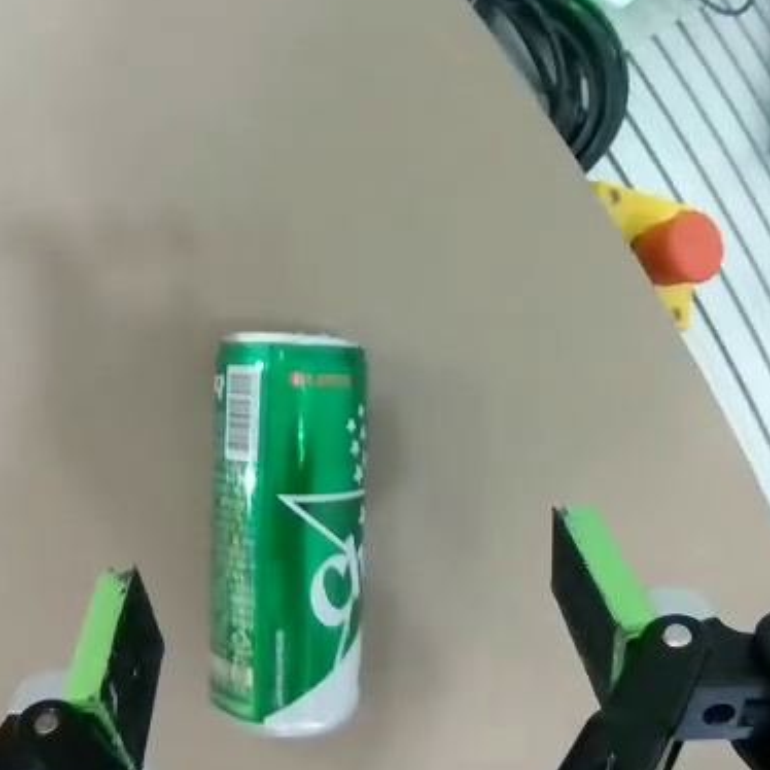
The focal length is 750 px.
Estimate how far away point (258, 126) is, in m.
0.283
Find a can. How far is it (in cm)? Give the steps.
Pixel: (291, 390)
Edge pixels: (212, 533), (362, 535)
Size in the image = sqrt((362 - 212)^2 + (535 - 533)^2) = 150 px
True size: about 4.9 cm
Distance from the camera = focal length * true size / size in the image = 750 * 4.9 / 150 = 24.5 cm
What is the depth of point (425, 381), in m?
0.287
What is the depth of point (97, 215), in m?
0.270
